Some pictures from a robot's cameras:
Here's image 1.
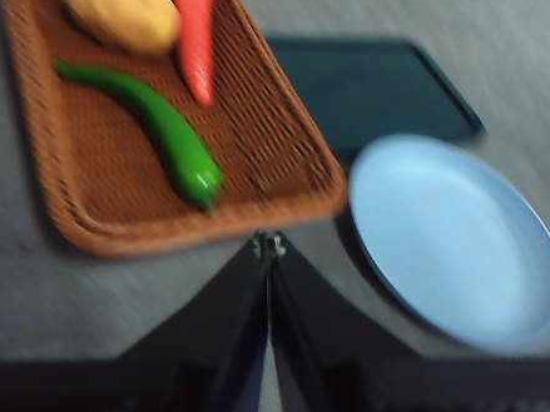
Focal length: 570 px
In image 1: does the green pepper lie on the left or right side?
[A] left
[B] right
A
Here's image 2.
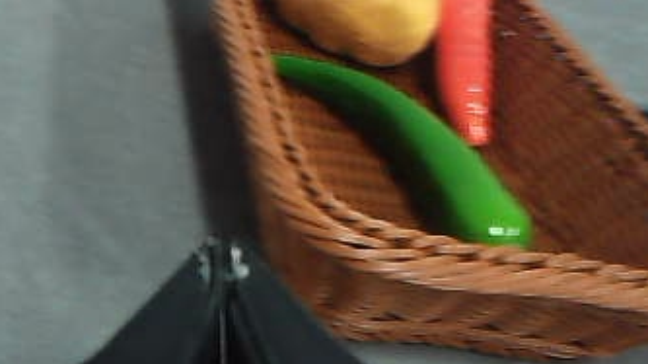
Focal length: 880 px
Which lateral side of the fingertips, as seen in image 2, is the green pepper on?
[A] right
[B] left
A
